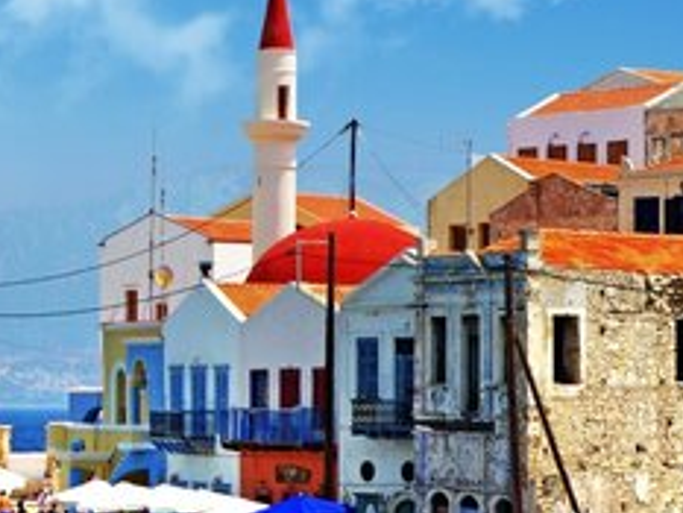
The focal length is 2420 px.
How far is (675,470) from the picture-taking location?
154ft

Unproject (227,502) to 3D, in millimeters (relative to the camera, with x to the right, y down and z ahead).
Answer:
(-2308, 4970, 48870)

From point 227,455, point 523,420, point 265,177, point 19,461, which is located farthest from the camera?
point 19,461

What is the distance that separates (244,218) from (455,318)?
2940 cm

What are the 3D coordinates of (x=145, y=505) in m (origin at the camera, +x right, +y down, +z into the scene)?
(-4.07, 5.16, 50.14)

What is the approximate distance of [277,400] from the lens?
2095 inches

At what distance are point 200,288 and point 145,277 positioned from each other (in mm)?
12853

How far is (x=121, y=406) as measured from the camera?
63.7 metres

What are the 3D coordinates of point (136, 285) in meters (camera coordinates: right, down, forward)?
(-5.95, 0.85, 70.47)

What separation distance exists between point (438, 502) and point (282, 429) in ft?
19.4

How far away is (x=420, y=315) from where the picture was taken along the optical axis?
4750 cm

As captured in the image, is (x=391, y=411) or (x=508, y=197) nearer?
(x=391, y=411)

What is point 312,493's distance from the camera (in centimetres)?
5088

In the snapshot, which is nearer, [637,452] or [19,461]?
[637,452]

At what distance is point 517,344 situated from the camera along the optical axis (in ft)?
146

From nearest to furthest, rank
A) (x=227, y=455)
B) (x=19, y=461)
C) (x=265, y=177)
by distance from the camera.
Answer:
(x=227, y=455) < (x=265, y=177) < (x=19, y=461)

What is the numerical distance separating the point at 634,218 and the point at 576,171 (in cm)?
969

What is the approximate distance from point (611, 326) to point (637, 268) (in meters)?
1.33

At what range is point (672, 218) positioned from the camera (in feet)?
179

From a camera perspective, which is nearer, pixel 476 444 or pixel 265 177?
pixel 476 444

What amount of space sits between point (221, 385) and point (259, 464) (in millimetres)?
3834

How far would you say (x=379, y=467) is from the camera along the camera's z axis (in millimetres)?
48778

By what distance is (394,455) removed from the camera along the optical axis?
4847 cm
